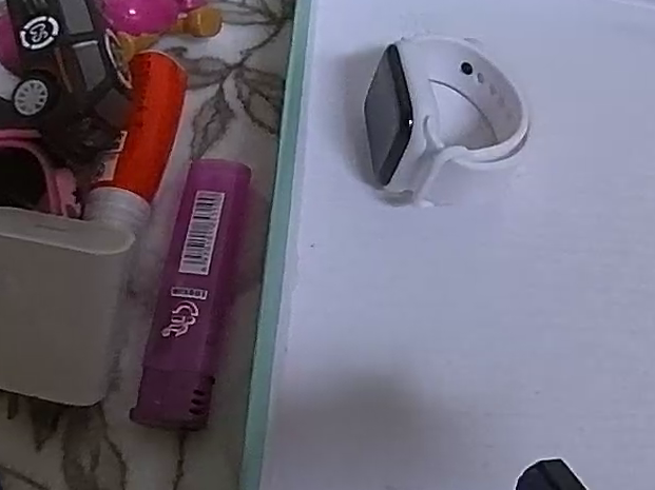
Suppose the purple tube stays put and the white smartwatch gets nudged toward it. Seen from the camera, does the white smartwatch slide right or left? Left.
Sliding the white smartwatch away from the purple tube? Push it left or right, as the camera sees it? Right.
